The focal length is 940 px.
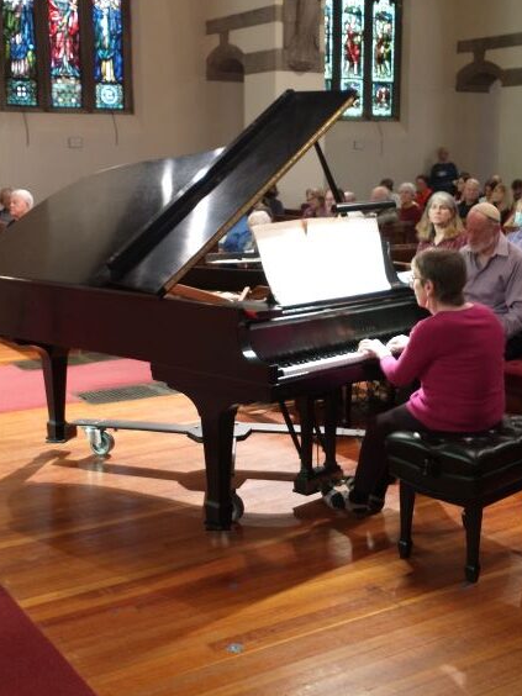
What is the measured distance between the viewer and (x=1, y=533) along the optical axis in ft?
13.2

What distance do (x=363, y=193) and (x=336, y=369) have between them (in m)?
11.8

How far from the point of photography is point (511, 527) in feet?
13.2

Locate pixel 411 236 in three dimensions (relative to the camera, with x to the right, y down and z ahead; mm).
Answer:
(1669, -1238, 10387)

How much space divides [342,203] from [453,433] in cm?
149

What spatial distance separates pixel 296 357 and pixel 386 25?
41.7 ft

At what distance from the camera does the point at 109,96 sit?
44.3 ft

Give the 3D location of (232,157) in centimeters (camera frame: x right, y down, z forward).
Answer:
(-13, -86, 424)

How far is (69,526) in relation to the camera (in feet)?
13.5

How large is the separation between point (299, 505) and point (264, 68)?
9.40 m

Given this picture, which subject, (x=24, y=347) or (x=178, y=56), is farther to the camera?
(x=178, y=56)

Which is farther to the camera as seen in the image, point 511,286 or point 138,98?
point 138,98

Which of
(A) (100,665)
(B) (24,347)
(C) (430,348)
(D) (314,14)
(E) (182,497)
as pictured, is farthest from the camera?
(D) (314,14)

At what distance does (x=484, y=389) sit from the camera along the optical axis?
3529 mm

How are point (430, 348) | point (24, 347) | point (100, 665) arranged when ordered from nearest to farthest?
1. point (100, 665)
2. point (430, 348)
3. point (24, 347)

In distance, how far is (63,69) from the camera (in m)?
13.1

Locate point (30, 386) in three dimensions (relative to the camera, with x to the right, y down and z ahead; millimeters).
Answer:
(-1589, 267, 6509)

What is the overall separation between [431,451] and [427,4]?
13.5 meters

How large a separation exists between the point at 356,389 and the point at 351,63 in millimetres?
10300

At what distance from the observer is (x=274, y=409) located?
234 inches

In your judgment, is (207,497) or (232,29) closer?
(207,497)

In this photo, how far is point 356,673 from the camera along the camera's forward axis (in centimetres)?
291

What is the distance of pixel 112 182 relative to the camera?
15.3ft
